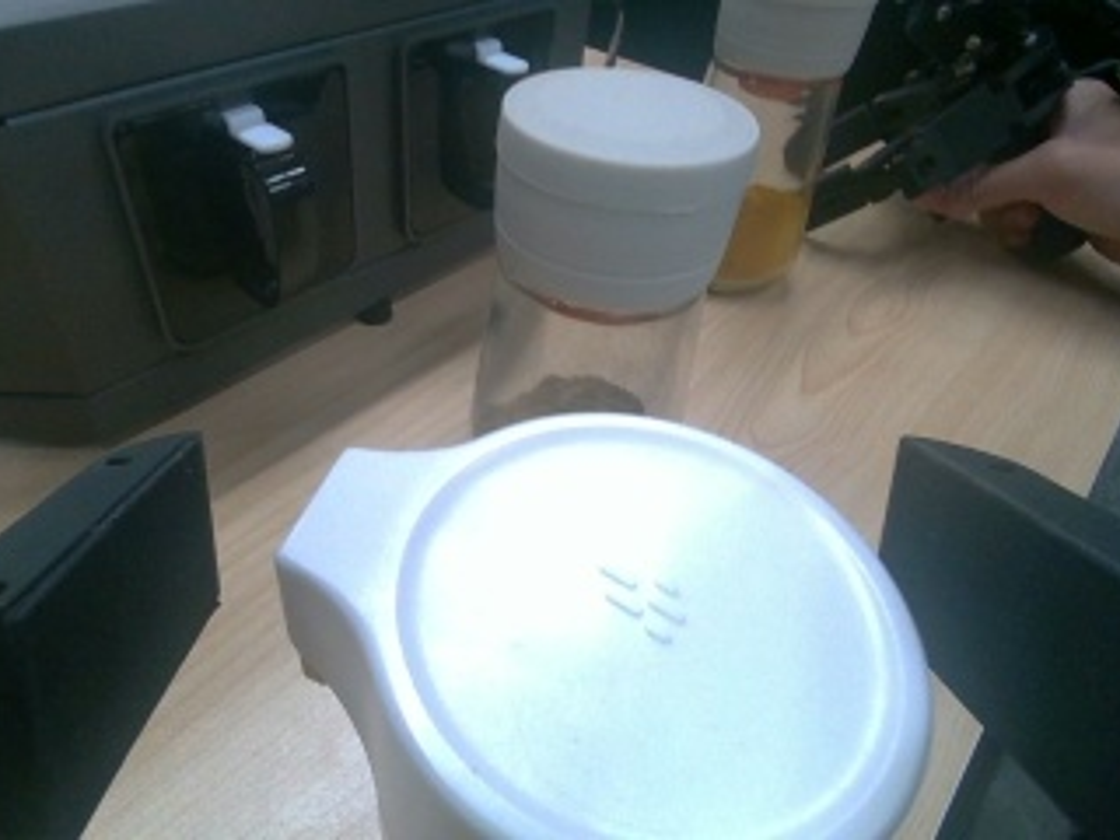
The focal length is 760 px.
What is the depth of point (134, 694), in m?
0.08
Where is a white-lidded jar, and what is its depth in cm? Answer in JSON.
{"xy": [624, 145], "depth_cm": 12.4}
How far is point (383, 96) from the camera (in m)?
0.23
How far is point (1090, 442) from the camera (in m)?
0.24
